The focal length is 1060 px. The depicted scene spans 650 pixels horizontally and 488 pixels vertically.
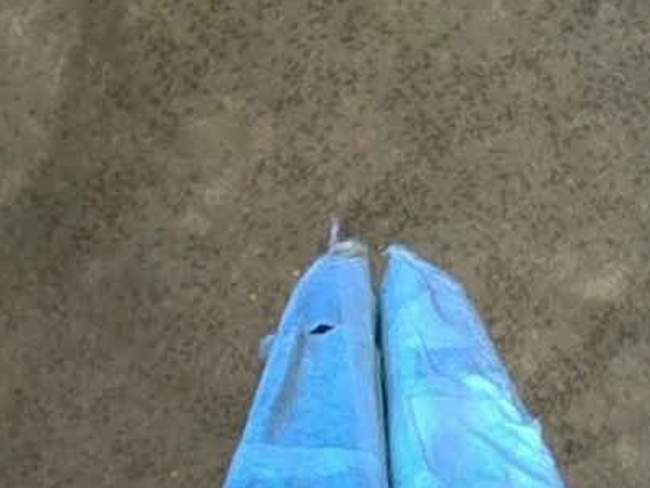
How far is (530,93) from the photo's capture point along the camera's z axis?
20.04 inches

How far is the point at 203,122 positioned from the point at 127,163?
0.041 meters

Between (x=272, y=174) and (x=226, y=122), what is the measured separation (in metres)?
0.033

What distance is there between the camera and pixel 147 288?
508mm

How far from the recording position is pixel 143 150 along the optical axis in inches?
19.79

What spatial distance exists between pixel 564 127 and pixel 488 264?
0.074 metres

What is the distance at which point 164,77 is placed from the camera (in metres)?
0.500

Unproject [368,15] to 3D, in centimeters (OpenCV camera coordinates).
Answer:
(1.9, -10.5, 50.2)

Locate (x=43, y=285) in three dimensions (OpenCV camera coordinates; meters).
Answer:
(-0.138, 0.021, 0.506)

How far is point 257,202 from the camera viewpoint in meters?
0.507

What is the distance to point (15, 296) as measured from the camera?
1.660 feet

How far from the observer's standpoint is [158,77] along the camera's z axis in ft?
1.641

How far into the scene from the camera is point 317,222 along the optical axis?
510 mm

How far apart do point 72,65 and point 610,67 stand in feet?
0.831

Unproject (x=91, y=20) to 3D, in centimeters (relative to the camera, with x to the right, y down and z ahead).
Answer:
(-11.0, -10.4, 49.6)

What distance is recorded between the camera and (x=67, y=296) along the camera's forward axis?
50.7 centimetres
